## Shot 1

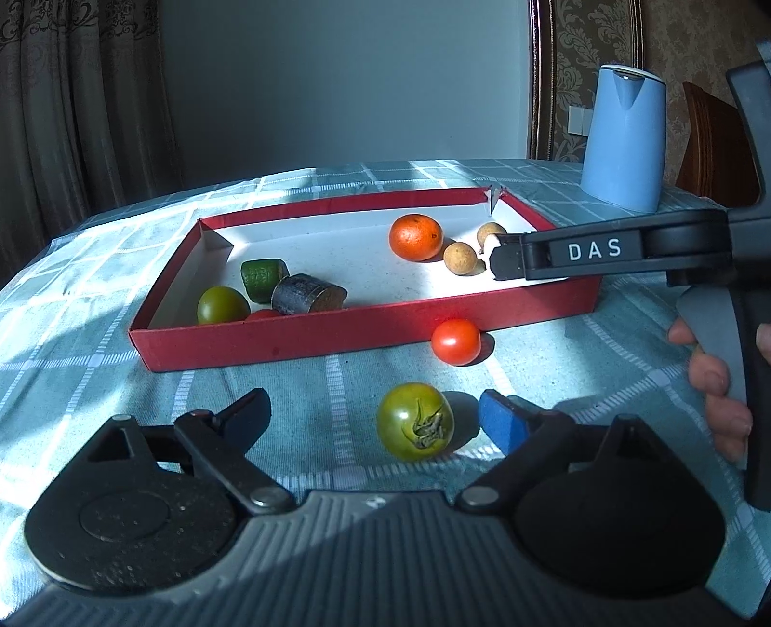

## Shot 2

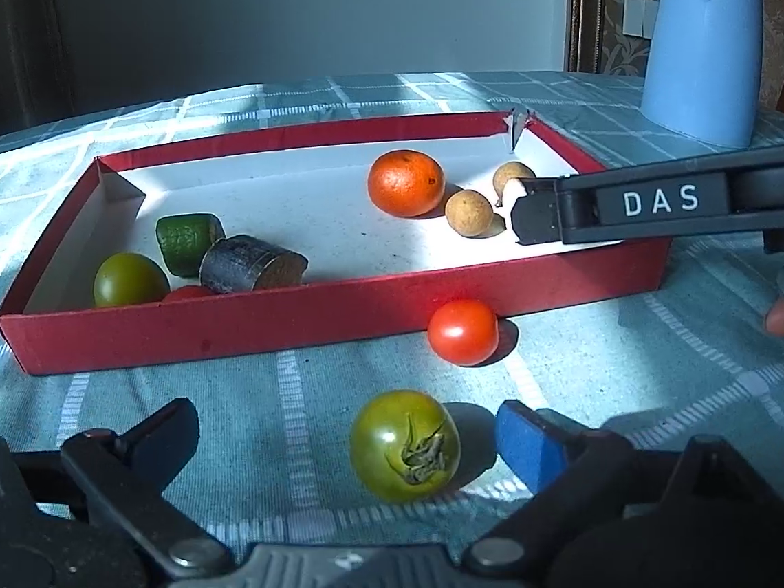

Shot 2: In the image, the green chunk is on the left.
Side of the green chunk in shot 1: left.
